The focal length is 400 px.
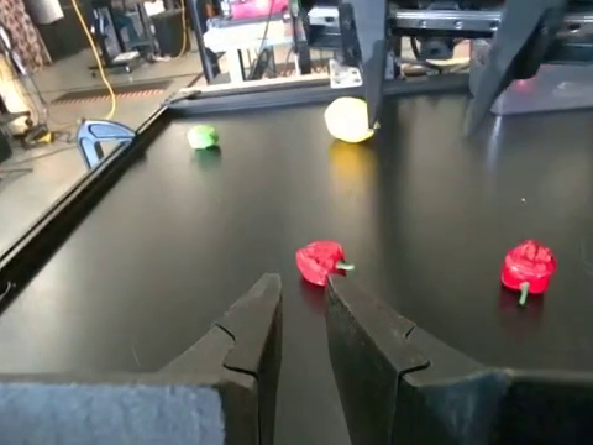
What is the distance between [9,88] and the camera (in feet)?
11.636

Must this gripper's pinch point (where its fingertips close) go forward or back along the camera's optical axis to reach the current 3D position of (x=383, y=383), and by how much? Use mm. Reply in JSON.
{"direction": "back", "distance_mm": 43}

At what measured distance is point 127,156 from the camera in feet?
1.763

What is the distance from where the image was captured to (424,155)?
0.448 m

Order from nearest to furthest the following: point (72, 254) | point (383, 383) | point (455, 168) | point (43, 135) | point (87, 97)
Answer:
point (383, 383) < point (72, 254) < point (455, 168) < point (43, 135) < point (87, 97)

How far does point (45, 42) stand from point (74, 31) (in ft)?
1.232

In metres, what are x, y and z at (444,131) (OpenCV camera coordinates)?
(0.176, -0.109, 0.491)

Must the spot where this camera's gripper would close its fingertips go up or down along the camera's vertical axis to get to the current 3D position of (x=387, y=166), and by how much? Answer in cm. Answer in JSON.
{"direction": "up", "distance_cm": 8.0}

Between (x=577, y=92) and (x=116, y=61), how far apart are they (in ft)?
17.073

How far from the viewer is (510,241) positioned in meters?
0.312

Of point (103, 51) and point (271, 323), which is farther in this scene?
point (103, 51)

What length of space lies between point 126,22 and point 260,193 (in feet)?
17.118

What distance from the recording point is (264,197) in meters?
0.409

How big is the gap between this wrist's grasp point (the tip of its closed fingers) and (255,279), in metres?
0.199

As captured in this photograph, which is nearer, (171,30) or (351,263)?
(351,263)

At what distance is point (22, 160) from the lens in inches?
117.00

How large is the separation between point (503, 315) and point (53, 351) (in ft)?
0.971

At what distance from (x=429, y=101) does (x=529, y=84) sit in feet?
0.417

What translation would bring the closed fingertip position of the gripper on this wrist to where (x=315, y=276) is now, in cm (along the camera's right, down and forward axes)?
(1.0, 1.8, 17.7)

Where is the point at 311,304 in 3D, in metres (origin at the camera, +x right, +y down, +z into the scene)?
(0.010, 0.057, 0.277)

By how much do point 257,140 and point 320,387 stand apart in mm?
382

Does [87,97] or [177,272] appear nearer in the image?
[177,272]

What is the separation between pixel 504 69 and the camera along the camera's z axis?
22.3 cm

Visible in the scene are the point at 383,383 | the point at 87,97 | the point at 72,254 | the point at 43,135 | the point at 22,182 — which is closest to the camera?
the point at 383,383

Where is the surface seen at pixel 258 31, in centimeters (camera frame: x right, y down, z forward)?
(-14.8, -74.1, 154.9)

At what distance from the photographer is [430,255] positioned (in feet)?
1.010

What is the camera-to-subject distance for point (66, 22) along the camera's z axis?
462.4cm
